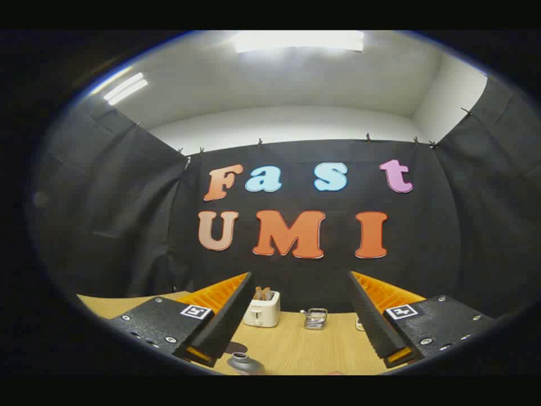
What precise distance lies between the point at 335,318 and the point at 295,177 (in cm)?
88.6

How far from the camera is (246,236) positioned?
3.319ft

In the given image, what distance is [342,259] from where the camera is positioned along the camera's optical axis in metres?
0.838

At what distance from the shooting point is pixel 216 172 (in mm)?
1207

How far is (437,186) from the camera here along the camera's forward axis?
30.40 inches

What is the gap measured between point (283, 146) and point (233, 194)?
0.468 m

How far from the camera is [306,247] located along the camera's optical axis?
2.971 ft

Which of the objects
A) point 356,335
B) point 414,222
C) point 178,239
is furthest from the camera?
point 178,239

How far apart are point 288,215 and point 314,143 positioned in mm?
544

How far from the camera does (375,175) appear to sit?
91.8 centimetres

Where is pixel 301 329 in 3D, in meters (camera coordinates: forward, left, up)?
(0.578, -0.102, -0.589)

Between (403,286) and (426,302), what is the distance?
0.981 meters

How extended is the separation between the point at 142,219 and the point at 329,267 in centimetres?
112.0

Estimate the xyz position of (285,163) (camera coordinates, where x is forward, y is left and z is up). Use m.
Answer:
(1.088, -0.089, 0.271)

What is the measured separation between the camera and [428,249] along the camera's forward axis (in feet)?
2.294

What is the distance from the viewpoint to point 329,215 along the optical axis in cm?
92.4

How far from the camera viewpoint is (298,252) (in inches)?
35.81

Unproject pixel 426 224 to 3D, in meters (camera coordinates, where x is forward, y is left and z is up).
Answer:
(0.742, -0.853, -0.130)

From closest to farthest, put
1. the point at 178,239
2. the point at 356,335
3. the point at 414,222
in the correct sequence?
the point at 356,335, the point at 414,222, the point at 178,239

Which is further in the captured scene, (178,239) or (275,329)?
(178,239)

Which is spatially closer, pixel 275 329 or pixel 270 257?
pixel 275 329

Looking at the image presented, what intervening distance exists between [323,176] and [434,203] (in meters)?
0.706
